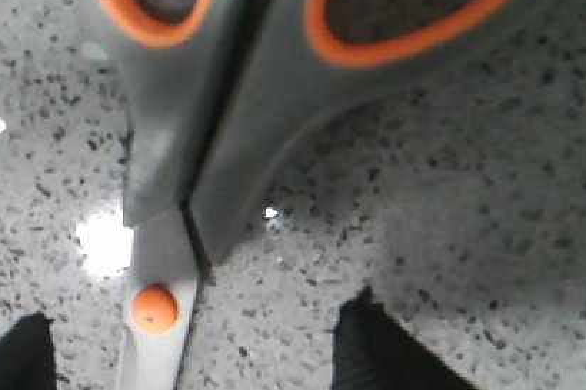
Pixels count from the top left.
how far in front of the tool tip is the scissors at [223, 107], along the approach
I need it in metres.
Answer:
0.025m.
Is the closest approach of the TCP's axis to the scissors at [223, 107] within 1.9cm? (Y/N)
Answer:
N.
